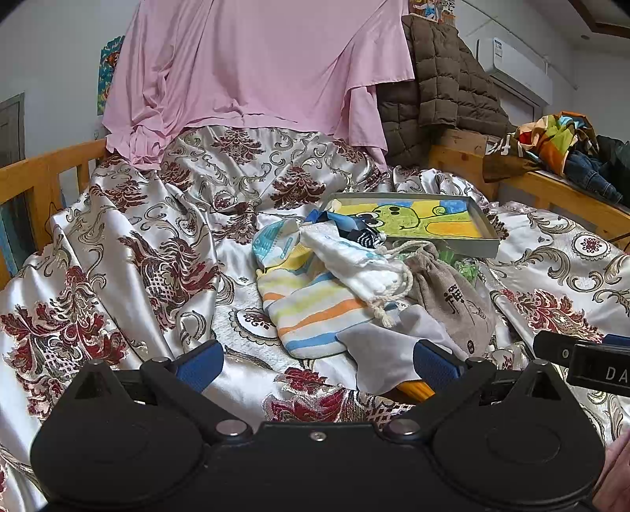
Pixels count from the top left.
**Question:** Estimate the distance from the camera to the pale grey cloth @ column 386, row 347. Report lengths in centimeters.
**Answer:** approx. 22.2 centimetres

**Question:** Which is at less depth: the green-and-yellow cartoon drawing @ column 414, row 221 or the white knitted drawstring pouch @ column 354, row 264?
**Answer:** the white knitted drawstring pouch

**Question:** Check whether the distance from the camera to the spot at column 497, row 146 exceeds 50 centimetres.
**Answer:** yes

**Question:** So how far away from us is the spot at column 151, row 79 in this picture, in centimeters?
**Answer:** approx. 85.7 centimetres

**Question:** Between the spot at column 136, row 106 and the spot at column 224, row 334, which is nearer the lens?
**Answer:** the spot at column 224, row 334

